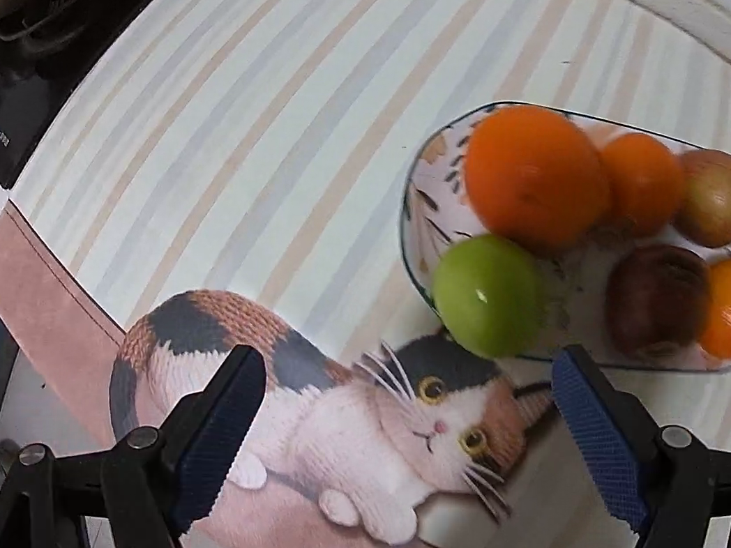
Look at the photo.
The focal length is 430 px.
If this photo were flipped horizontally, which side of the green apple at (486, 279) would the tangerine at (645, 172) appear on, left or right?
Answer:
left
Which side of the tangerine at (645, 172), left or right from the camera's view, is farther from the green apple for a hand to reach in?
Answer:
right
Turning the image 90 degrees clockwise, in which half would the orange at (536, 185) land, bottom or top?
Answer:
bottom
